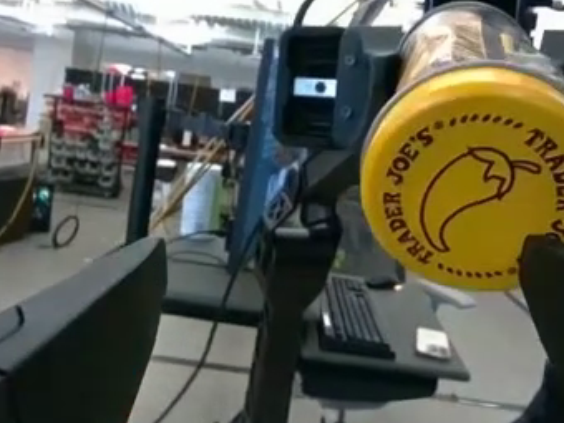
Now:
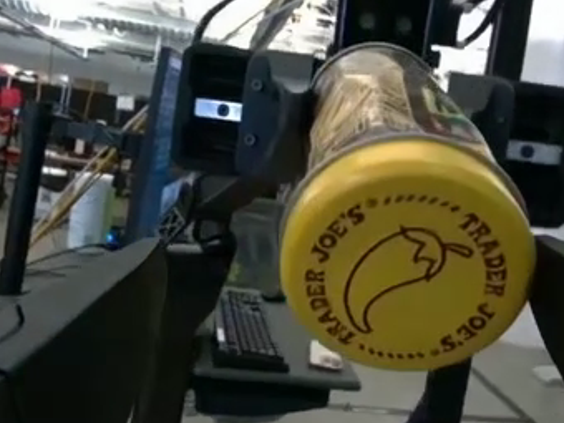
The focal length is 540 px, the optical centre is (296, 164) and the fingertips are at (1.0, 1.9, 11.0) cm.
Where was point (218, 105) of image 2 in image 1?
[315, 83]
